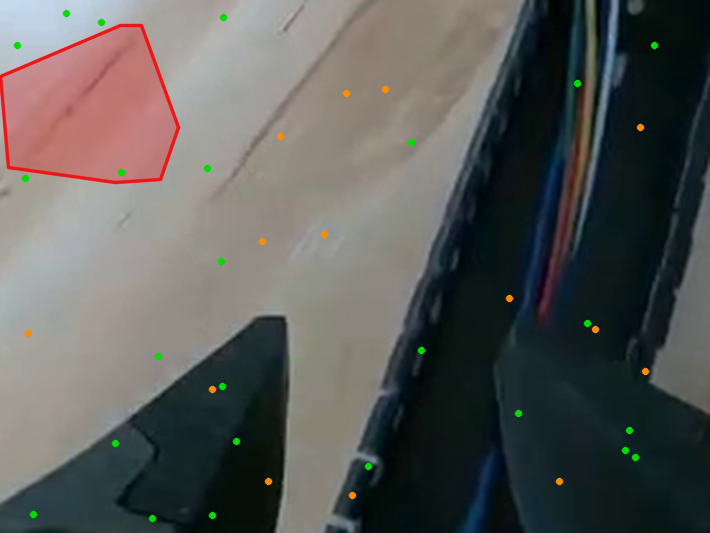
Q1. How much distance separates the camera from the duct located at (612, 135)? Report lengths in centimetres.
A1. The duct located at (612, 135) sits about 23.9 cm away.

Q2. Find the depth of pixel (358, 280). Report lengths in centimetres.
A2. Close to 23.8 cm.

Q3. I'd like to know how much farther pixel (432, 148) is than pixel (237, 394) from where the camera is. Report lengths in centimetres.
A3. 16.9 cm behind.

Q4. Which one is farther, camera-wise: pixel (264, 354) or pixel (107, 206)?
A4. Pixel (107, 206) is the more distant one.

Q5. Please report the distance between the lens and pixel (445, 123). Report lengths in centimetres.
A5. The depth is 25.3 cm.

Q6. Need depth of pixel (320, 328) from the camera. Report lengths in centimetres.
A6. I'd say 23.4 cm.

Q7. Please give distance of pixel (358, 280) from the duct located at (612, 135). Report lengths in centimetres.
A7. About 8.4 cm, straight-line.

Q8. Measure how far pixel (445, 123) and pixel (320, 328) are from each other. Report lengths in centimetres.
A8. 7.5 cm

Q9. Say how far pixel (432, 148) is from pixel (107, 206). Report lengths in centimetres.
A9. About 10.5 cm, straight-line.

